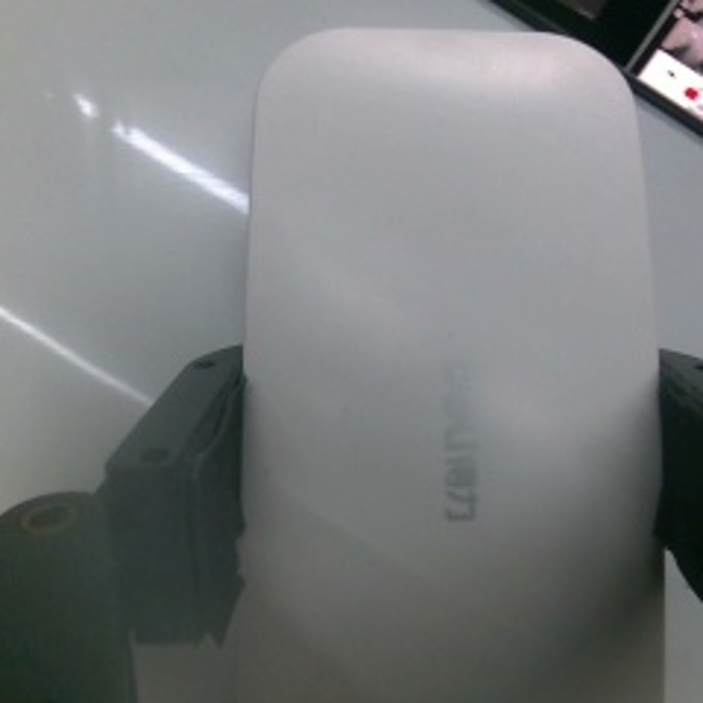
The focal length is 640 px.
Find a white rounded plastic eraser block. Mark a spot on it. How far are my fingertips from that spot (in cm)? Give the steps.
Where the fingertips would meet: at (438, 388), depth ≈ 11.2 cm
White rounded plastic eraser block: at (452, 558), depth ≈ 8.5 cm
Ahead = object depth − fingertip depth = 8.5 − 11.2 = -2.7 cm
Right of the fingertips ≈ 0.0 cm
Down from the fingertips ≈ 2.1 cm
Straight-line distance = √(ahead² + right² + down²) = √((-2.7)² + 0.0² + 2.1²) = 3.4 cm
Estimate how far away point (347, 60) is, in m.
0.10
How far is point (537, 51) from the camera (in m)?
0.10
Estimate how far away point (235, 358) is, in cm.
9.1
